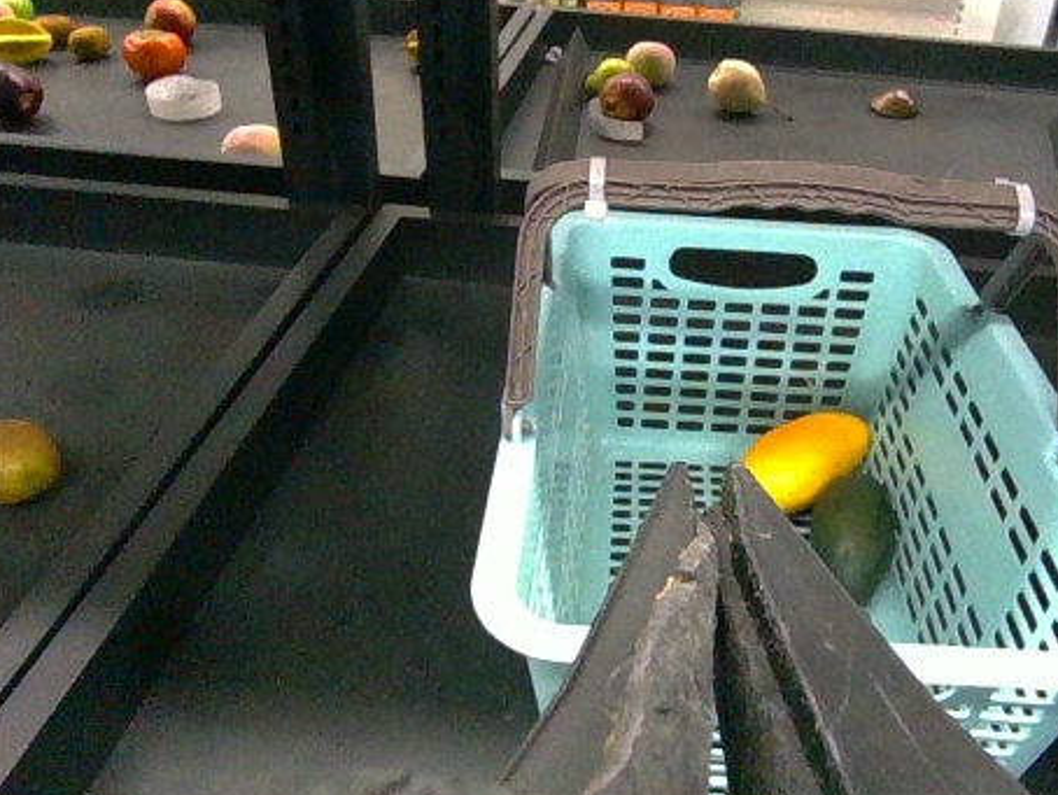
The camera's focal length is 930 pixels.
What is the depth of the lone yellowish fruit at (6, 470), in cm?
67.0
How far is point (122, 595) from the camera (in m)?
0.521
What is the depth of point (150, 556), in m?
0.548
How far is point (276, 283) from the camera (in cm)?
94.0
